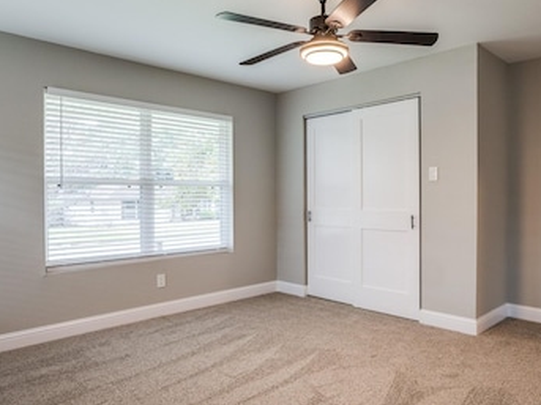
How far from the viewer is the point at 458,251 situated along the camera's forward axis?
3674 millimetres

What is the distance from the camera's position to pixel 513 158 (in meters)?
4.03

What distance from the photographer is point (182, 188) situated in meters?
4.58

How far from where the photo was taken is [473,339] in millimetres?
3449

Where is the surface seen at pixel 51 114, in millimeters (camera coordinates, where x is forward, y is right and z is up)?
(3756, -1813, 738)

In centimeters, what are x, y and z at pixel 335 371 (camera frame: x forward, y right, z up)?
(292, 45, -115)

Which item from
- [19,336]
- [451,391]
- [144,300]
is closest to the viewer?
[451,391]

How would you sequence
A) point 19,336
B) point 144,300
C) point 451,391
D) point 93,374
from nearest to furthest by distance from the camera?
point 451,391, point 93,374, point 19,336, point 144,300

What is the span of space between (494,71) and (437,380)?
2.74 m

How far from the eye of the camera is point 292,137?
5.17 m

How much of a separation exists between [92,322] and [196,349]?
1120 millimetres

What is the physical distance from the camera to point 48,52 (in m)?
3.72

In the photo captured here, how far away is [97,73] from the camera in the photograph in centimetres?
399

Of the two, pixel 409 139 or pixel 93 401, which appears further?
pixel 409 139

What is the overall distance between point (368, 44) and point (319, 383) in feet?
8.78

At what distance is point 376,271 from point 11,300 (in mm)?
3221

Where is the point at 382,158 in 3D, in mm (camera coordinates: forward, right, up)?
(4299, 1146, 445)

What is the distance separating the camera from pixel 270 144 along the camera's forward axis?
531cm

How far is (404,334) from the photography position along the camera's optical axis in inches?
143

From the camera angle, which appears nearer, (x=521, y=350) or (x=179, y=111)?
(x=521, y=350)

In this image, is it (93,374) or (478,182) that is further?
(478,182)

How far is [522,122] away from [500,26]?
3.93 feet

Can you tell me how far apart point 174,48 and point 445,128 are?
248 cm
